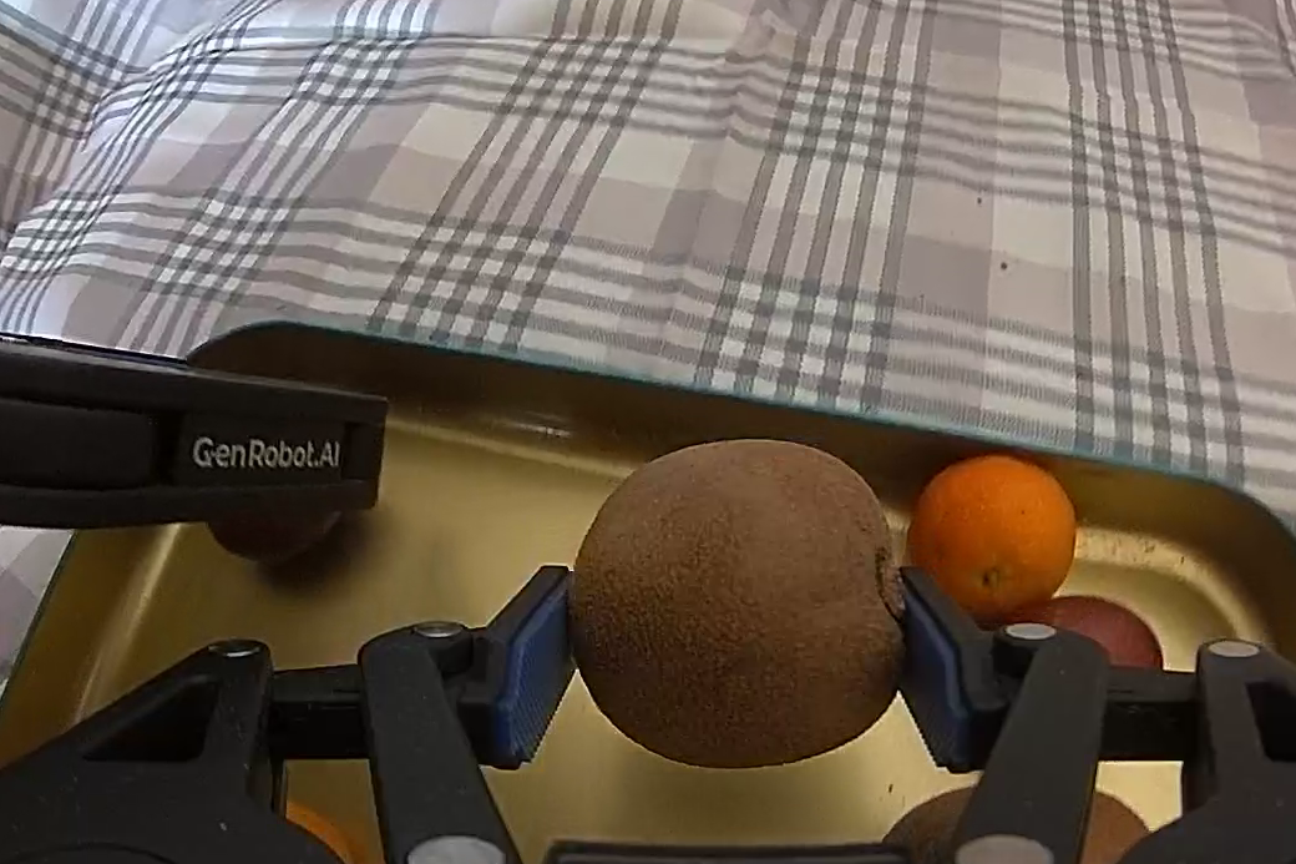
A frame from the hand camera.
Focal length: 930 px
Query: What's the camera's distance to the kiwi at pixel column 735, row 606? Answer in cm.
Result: 11.4
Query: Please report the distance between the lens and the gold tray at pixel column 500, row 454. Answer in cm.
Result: 24.0
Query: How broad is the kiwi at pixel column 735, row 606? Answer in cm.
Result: 4.5
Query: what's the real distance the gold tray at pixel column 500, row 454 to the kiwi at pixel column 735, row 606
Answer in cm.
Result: 14.1
